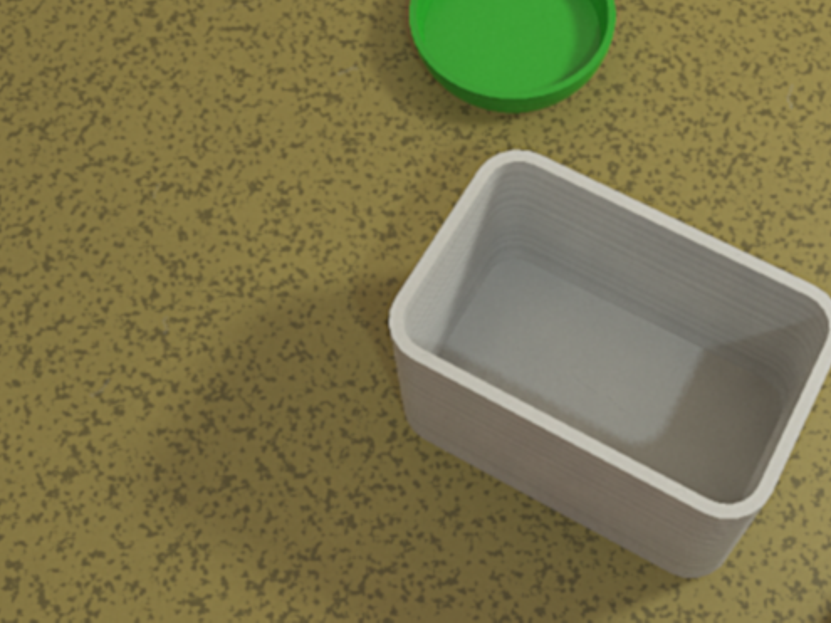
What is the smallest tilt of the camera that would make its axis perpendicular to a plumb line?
66 deg
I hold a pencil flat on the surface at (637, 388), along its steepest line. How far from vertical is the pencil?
90 deg
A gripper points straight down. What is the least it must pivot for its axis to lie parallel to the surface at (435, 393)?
0 deg
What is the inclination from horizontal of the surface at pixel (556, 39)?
0 deg
